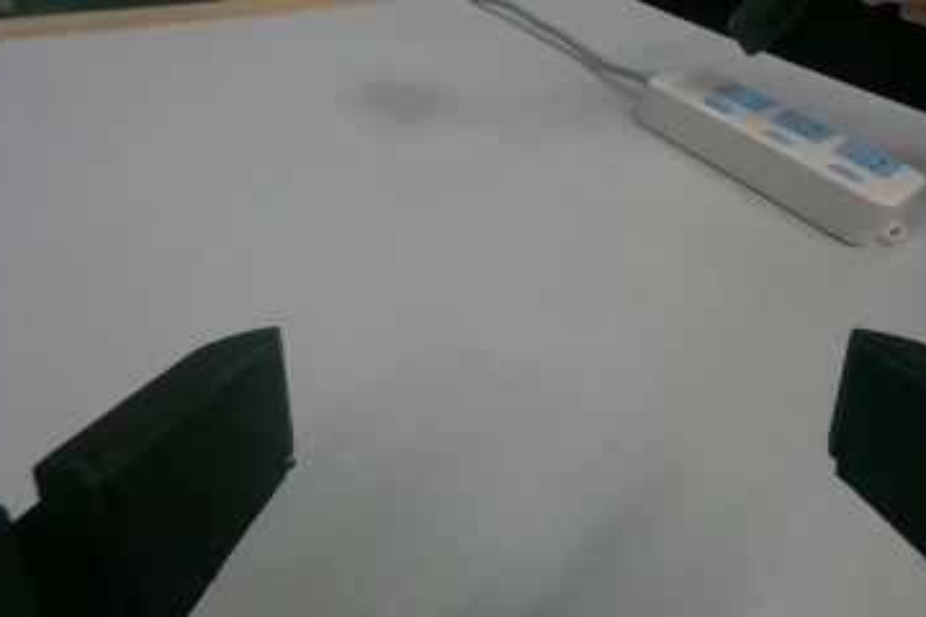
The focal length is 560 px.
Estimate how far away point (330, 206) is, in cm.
25.7
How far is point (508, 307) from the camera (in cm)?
22.8
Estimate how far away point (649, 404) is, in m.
0.203
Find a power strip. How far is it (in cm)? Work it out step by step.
Location: (839, 183)
Edges: (647, 88), (902, 215)
Span in pixels = √((902 - 647)² + (215 - 88)²) = 285 px
True span ≈ 16.5 cm
Distance from the camera = focal length × true span / span in pixels = 560 × 16.5 / 285 = 32.4 cm
